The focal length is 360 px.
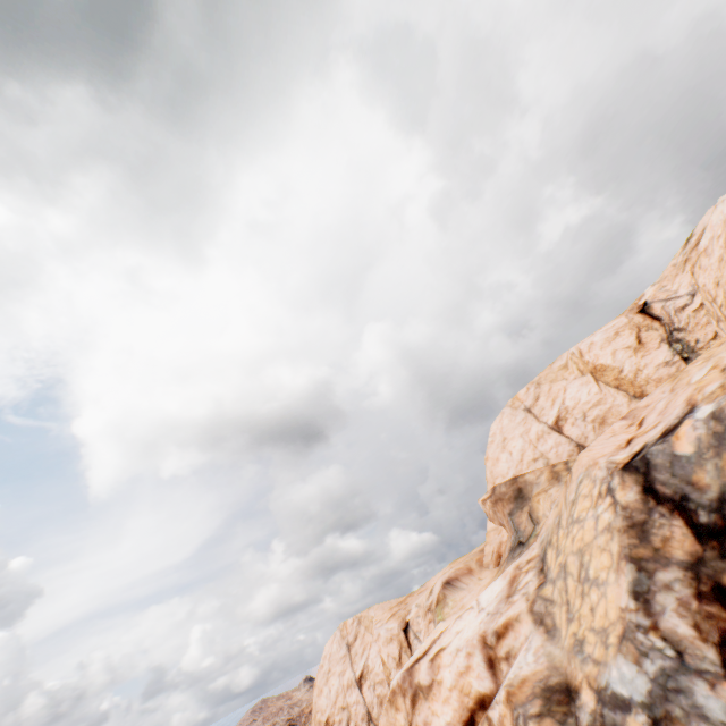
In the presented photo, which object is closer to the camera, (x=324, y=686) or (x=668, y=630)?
(x=668, y=630)

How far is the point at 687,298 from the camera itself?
2455 cm

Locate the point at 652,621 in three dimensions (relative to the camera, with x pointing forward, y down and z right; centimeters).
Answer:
(978, 695, 781)

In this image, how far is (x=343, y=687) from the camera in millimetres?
45000

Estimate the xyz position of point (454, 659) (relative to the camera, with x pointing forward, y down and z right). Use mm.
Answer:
(15594, 12743, 3923)

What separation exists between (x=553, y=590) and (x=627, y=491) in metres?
5.17

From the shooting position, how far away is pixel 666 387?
1572 centimetres

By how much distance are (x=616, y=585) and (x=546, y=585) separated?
4523mm

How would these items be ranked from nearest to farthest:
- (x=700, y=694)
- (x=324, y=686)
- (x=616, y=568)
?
(x=700, y=694) → (x=616, y=568) → (x=324, y=686)

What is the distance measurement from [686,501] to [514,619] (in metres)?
8.01

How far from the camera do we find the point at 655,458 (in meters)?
11.8

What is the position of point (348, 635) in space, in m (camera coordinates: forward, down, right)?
(49.19, 36.97, -1.92)

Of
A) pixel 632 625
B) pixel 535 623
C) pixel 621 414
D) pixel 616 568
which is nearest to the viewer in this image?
pixel 632 625

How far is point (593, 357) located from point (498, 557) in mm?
20402

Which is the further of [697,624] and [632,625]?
[632,625]

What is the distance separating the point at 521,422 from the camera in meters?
39.7

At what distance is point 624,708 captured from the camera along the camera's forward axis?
30.7 ft

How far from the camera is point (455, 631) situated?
1659cm

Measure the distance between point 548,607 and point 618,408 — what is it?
2107 cm

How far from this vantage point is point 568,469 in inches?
1168

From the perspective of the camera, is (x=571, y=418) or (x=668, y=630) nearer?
(x=668, y=630)

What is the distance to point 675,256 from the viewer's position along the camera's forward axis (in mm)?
26922

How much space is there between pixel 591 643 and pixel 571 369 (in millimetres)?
29193
